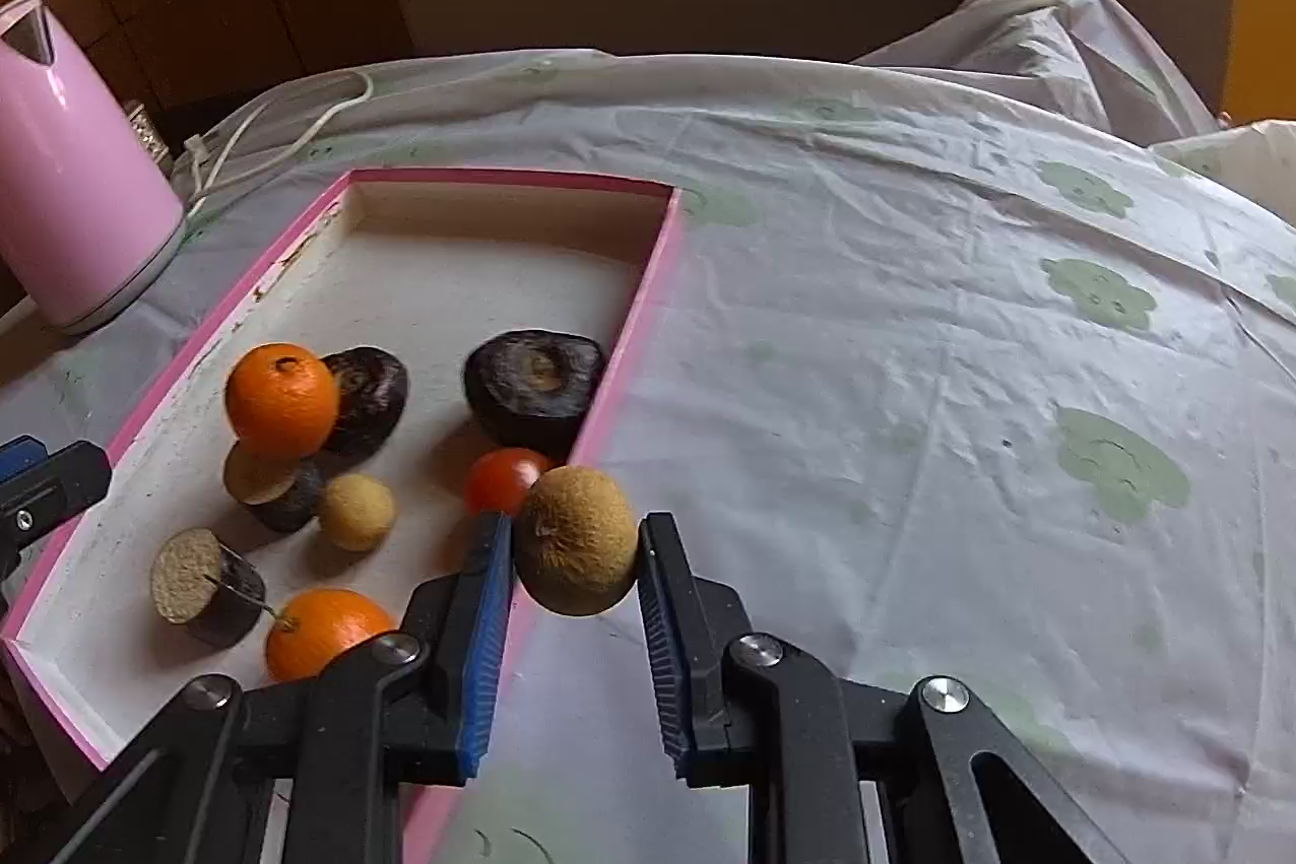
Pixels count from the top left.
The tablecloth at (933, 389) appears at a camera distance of 0.20 m.
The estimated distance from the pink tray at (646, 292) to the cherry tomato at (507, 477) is 0.08 m.
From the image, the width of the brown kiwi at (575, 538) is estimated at 0.02 m.
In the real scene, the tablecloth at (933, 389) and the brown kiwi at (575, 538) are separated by 0.16 m, point to point.
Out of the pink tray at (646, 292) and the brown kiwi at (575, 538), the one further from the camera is the pink tray.
